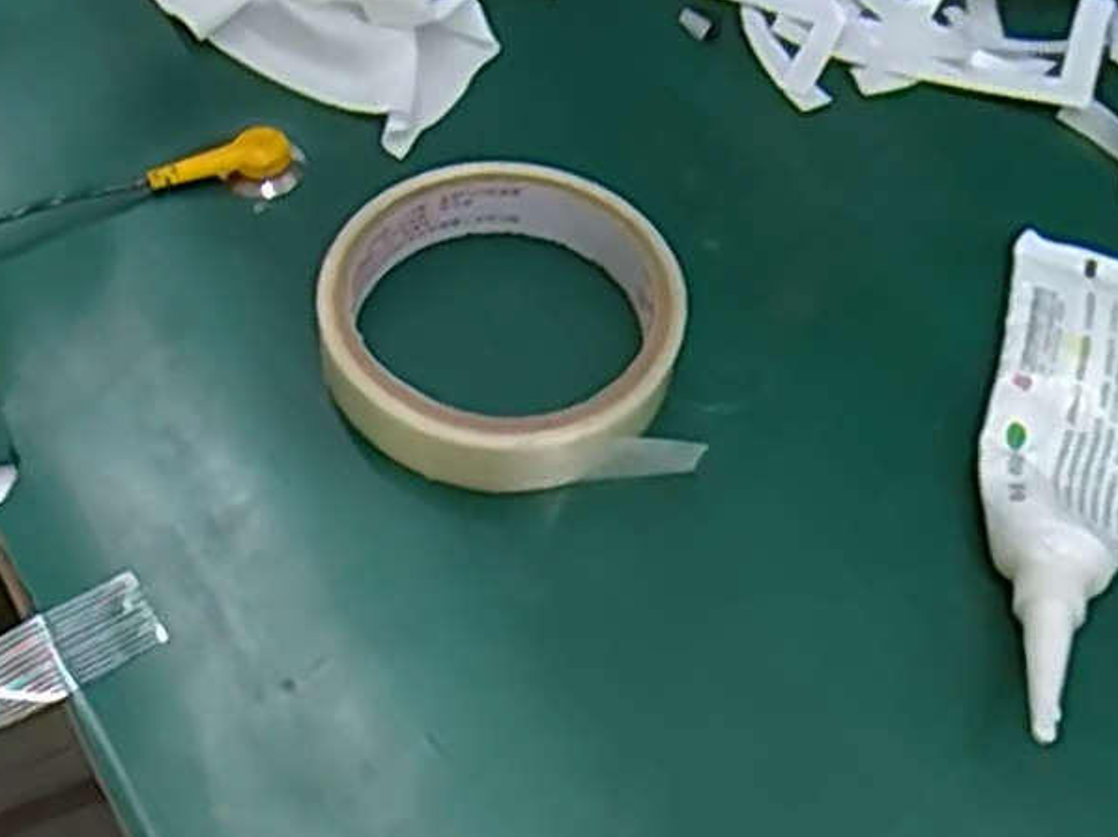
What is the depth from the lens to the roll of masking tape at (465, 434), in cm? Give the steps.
Edges: (316, 325), (688, 325)
Physical size across the view ≈ 9.6 cm
Size in pixels = 688 - 316 = 372 px
Focal length ≈ 1380 px
Distance from the camera = focal length · physical size / size in pixels = 1380 · 9.6 / 372 = 35.6 cm
